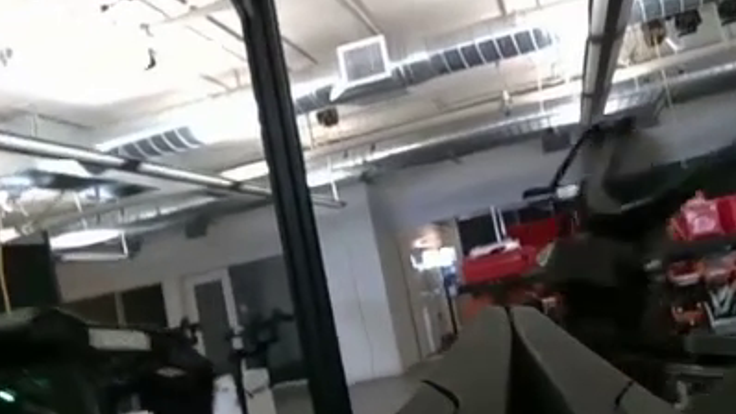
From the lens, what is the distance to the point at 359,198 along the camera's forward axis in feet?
16.621

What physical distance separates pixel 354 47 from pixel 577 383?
12.458ft

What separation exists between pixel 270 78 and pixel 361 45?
3.116m

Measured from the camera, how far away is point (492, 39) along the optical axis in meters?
3.508

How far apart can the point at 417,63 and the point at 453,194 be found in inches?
55.67

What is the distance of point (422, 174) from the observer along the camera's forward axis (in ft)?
16.074

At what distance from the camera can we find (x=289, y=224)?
0.698 meters

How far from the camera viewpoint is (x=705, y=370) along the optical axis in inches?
14.50

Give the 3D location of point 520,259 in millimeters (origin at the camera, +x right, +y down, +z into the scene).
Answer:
(651, 223, 2460)

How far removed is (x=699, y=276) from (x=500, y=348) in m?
2.146

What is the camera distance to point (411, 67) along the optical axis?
3699 millimetres

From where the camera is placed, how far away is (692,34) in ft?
13.303

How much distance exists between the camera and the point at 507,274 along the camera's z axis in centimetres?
243.7

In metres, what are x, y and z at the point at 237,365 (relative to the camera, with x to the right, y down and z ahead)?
(-0.952, 1.181, 4.553)

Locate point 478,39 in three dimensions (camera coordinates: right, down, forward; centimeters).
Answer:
(66.3, -99.5, 351.8)

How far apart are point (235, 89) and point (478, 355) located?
157.61 inches

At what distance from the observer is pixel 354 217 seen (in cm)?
503.6
